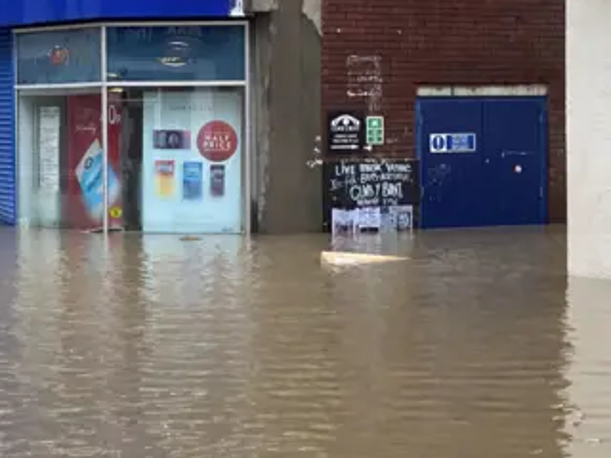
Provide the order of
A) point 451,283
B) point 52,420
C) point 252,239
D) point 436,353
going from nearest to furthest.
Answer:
point 52,420, point 436,353, point 451,283, point 252,239

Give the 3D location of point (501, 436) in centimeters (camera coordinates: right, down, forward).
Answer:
(98, 104, 820)

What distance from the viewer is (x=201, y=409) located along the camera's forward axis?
891 centimetres

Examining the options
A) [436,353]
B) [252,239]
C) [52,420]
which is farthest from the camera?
[252,239]

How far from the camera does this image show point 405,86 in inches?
864

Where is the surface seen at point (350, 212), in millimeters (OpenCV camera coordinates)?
(588, -213, 21318)

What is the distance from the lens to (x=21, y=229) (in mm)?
22374

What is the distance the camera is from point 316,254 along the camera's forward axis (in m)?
18.2

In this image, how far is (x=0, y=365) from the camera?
10.5 metres

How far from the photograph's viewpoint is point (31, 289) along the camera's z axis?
586 inches

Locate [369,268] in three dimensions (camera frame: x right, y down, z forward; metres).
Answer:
(0.66, 0.40, 16.69)

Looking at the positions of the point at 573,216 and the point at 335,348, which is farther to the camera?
the point at 573,216

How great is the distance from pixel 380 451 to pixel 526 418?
109 cm

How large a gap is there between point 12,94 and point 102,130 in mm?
2192

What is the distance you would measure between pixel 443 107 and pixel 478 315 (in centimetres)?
987

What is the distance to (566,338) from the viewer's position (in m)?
11.5

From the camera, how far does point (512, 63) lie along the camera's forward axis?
2274 centimetres

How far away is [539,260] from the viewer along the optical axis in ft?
57.4

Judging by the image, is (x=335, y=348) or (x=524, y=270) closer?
(x=335, y=348)

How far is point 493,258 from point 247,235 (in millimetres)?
4242

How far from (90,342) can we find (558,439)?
14.2 ft

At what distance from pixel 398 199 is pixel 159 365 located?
11814 mm

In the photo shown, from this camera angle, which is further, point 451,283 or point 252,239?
point 252,239
